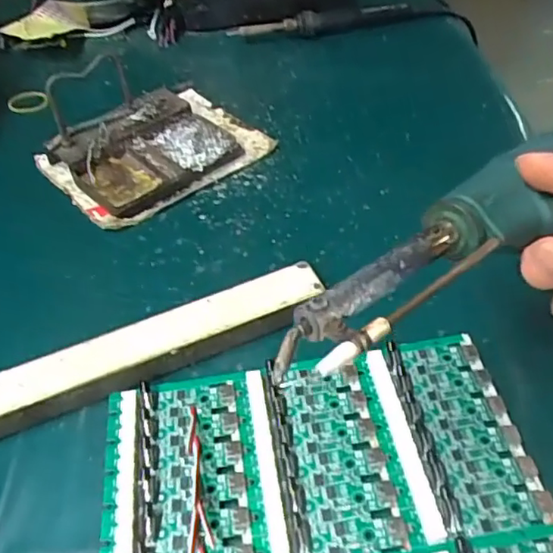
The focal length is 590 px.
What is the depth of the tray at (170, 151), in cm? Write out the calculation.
Edges: (49, 77), (217, 182)
Actual size parallel to the image plane ≈ 15.1 cm
Apparent size = √((217 - 49)² + (182 - 77)²) = 198 px
Distance from the camera = focal length · actual size / apparent size = 590 · 15.1 / 198 = 45.0 cm
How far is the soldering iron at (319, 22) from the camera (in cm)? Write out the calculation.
Edges: (228, 29), (411, 15)
Actual size parallel to the image plane ≈ 18.5 cm
Apparent size = √((411 - 228)² + (29 - 15)²) = 184 px
Distance from the camera = focal length · actual size / apparent size = 590 · 18.5 / 184 = 59.3 cm
